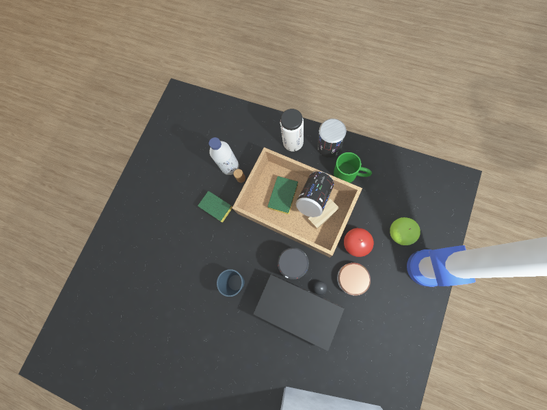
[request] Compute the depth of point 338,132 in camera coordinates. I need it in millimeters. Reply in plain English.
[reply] 816 mm from the camera.
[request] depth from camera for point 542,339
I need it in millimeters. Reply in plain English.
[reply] 1455 mm, roughly.
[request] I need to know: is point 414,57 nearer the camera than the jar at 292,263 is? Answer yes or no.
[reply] No
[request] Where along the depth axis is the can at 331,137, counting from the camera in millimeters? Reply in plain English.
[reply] I'd estimate 815 mm.
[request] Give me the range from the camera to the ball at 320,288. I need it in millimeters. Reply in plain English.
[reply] 793 mm.
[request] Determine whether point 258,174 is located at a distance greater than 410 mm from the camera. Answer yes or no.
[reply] Yes
